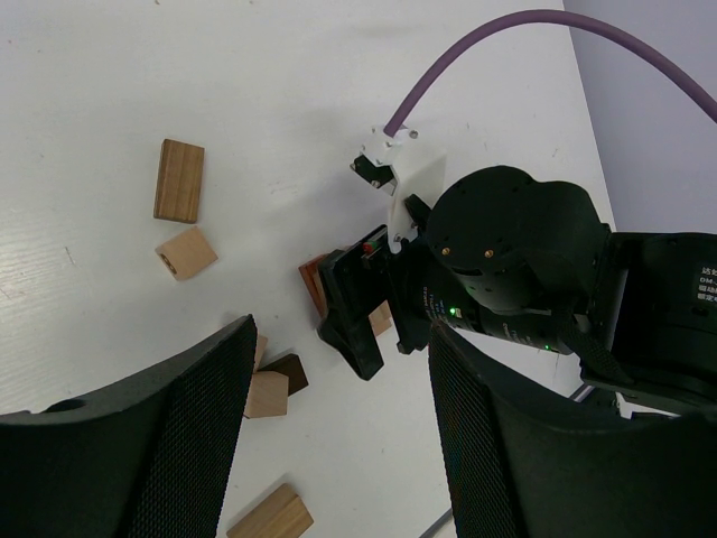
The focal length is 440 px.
Input: So how far away from us is the table at column 342, row 450 in this picture?
A. 0.844 m
B. 0.413 m
Output: B
Input: Please verify whether the lens is less than 0.3 m from the point at column 582, row 283.
A. Yes
B. No
Output: A
Input: Which of these is closer to the viewer: the point at column 126, row 185 or the point at column 582, row 304?
A. the point at column 582, row 304
B. the point at column 126, row 185
Output: A
Input: Determine whether the point at column 191, row 40 is positioned at a distance of less than 0.5 m from the camera.
A. Yes
B. No
Output: A
Input: How far back from the lens is the point at column 53, row 439?
A. 0.025 m
B. 0.012 m
C. 0.053 m
Output: C
Input: What distance separates the point at column 542, row 311 from the camera?
A. 0.102 m
B. 0.216 m
Output: B
Input: How far is the point at column 29, row 239 from me, looking through this camera?
A. 0.289 m
B. 0.453 m
Output: A
